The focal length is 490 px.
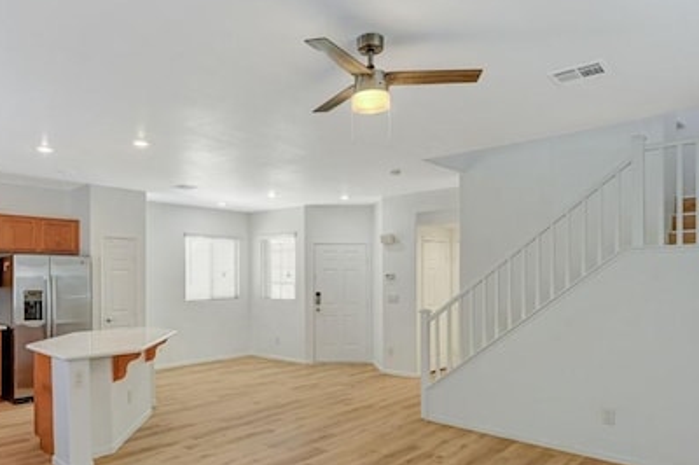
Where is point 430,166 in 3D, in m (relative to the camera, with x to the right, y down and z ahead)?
(0.85, -0.70, 5.73)

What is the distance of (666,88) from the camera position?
12.1 ft

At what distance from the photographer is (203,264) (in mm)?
8276

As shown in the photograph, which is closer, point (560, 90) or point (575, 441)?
point (560, 90)

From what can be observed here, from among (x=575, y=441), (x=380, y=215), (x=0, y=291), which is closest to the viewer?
(x=575, y=441)

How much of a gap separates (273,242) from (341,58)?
670cm

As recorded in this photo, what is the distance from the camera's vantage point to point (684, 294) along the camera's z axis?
3.98 metres

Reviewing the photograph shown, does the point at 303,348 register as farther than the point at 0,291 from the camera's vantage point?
Yes

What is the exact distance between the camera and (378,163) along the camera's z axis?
18.0ft

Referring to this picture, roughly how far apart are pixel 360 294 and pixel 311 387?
2.32m

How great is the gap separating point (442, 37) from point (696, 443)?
3444 mm

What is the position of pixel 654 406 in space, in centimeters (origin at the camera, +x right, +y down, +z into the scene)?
(229, 135, 401)

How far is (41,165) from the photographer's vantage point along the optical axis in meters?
5.02

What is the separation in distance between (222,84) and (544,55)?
190 cm

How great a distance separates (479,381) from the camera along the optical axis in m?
4.80

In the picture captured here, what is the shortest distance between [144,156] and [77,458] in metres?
2.88

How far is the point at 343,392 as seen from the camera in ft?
20.1

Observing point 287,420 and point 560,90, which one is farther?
point 287,420

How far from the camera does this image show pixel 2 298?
535cm

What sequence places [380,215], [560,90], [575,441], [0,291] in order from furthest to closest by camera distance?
[380,215] → [0,291] → [575,441] → [560,90]

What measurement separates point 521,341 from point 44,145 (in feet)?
15.5

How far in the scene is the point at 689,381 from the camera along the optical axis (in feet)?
12.8

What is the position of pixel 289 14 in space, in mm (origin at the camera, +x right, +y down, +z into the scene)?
(-306, -1020, 2411)
